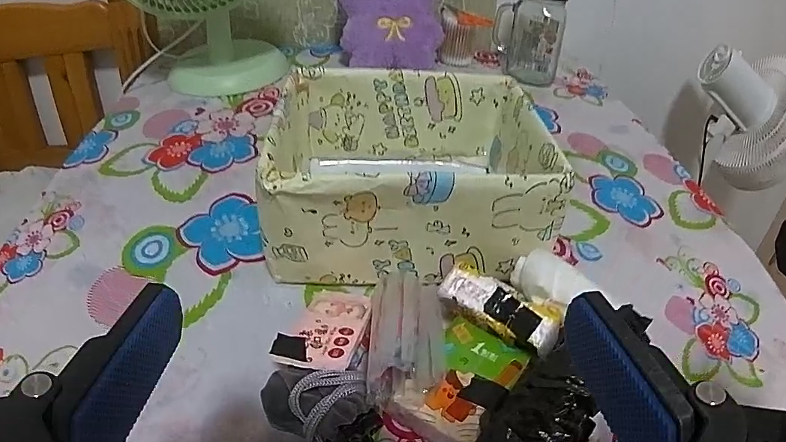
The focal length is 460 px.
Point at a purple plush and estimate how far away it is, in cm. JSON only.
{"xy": [389, 4], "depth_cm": 59.7}
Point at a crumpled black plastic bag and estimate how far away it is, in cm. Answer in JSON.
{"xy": [532, 428], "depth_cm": 18.6}
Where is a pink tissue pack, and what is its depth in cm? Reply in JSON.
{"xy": [333, 326], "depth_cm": 25.8}
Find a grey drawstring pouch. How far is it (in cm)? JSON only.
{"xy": [318, 405], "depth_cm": 20.4}
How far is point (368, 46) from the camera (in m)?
0.60
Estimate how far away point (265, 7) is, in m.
0.70
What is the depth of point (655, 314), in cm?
28.9
